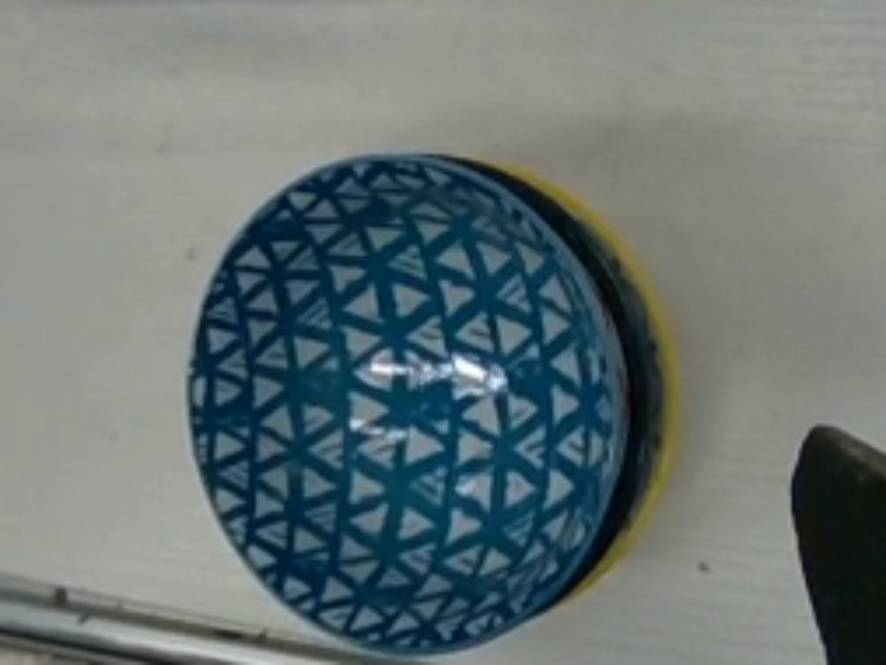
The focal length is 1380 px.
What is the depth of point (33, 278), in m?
0.461
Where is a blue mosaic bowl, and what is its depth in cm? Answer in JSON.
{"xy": [411, 421], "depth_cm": 37.1}
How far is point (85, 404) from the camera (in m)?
0.452
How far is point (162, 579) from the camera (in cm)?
43.8
